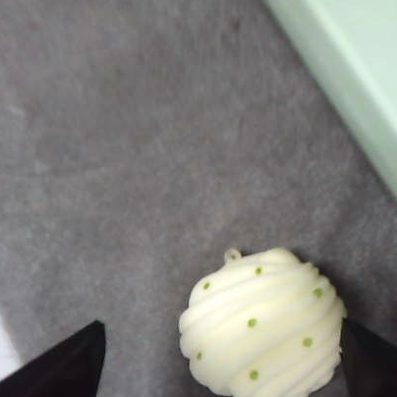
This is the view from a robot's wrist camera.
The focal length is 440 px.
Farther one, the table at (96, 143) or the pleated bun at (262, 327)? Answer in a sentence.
Given the table at (96, 143) and the pleated bun at (262, 327), the farther one from the lens is the table.
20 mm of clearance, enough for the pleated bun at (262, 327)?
No
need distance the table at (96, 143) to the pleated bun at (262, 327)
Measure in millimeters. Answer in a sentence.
The table at (96, 143) and the pleated bun at (262, 327) are 101 mm apart.
